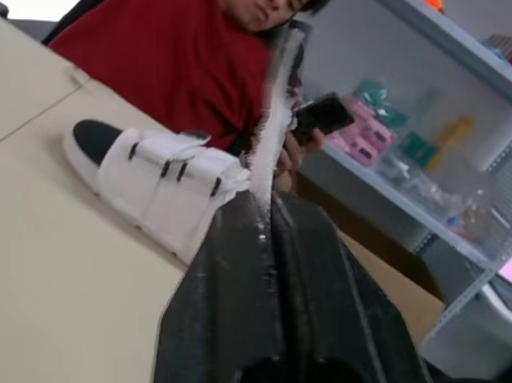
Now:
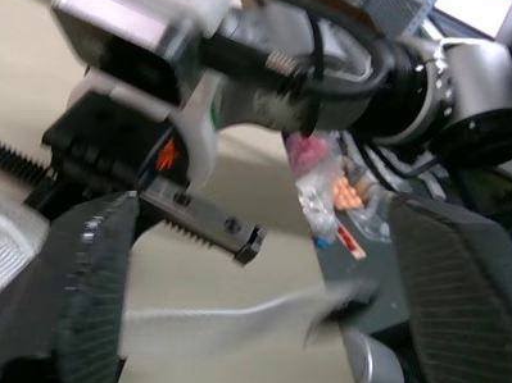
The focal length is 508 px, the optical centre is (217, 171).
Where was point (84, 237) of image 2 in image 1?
on the gripper
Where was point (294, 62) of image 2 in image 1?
out of view
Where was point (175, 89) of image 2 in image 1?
out of view
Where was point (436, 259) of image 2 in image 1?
on the gripper
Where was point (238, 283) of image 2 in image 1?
out of view
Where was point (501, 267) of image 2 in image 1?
on the gripper
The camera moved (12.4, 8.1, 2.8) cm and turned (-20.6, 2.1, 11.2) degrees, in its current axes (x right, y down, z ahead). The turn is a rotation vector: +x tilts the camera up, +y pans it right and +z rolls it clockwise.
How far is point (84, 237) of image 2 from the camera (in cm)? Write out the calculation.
Match in image 1: it moves with the camera, so can't triangulate
Depth ≈ 7.7 cm
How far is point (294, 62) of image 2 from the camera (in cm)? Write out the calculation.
Match in image 1: out of view, so can't triangulate
Depth ≈ 16.3 cm
